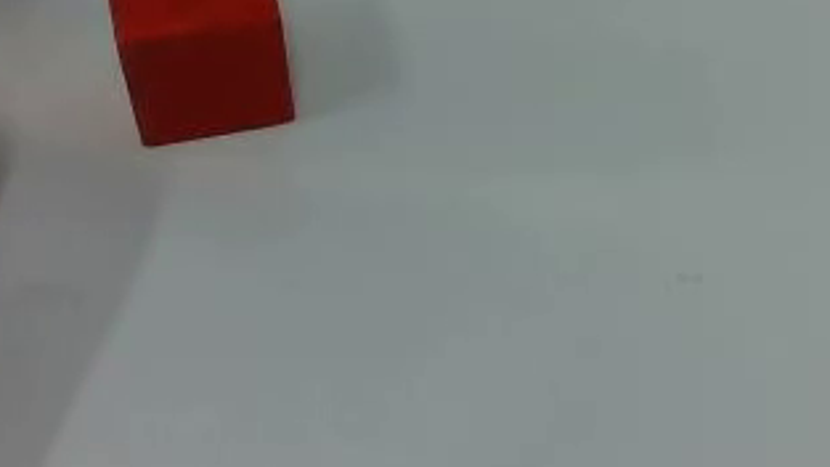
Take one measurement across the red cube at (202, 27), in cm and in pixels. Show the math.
Physical size ≈ 4.8 cm
Opposite edges: (116, 43), (278, 14)
Size in pixels = √((278 - 116)² + (43 - 14)²) = 165 px
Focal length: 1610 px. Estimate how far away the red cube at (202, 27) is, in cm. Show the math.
Distance = focal length × physical size / size in pixels = 1610 × 4.8 / 165 = 46.8 cm
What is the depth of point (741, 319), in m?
0.475
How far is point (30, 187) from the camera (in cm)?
50.5
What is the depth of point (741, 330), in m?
0.472
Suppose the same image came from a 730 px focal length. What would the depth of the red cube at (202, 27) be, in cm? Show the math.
Distance = focal length × physical size / size in pixels = 730 × 4.8 / 165 = 21.2 cm
